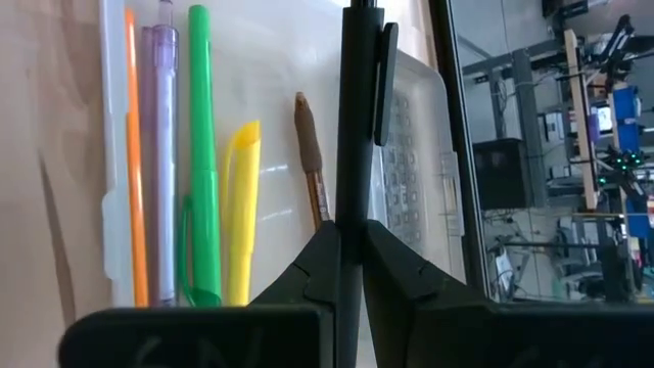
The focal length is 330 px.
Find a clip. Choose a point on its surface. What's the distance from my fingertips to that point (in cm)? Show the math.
Where the fingertips would meet: at (357, 238), depth ≈ 10.9 cm
Clip: at (385, 83), depth ≈ 8.6 cm
Forward = object depth - fingertip depth = 8.6 - 10.9 = -2.3 cm
Right of the fingertips ≈ 0.5 cm
Down from the fingertips ≈ -4.4 cm
Distance = √(forward² + right² + down²) = √((-2.3)² + 0.5² + (-4.4)²) = 5.0 cm
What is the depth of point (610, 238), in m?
2.32
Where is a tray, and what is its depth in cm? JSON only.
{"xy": [276, 122], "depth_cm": 18.9}
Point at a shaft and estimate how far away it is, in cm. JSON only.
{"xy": [351, 221], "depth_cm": 9.6}
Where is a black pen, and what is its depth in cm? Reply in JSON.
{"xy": [356, 112], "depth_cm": 8.8}
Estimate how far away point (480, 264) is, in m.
0.36
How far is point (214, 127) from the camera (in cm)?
16.0
